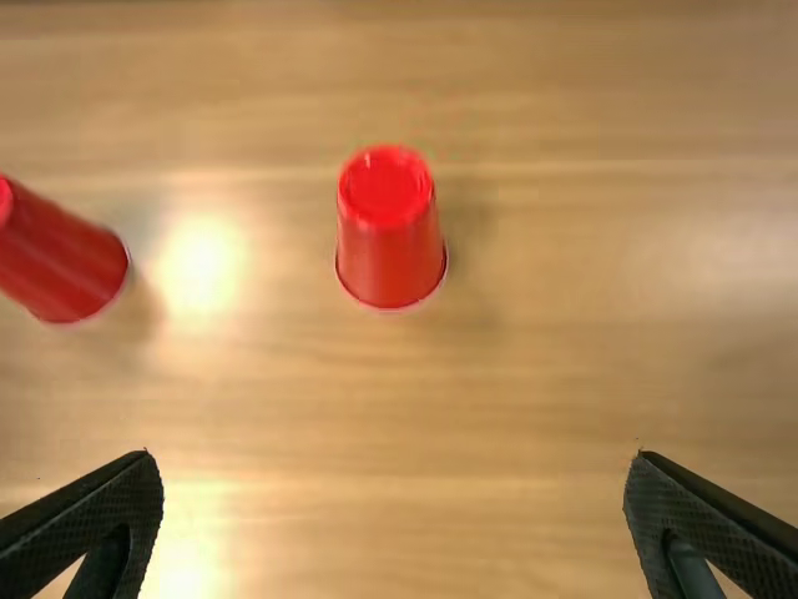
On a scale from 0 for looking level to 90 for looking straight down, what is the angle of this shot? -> 70 deg
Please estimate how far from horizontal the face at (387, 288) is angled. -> 81 deg
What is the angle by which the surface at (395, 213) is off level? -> 2 deg
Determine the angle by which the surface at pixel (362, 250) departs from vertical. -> 8 deg
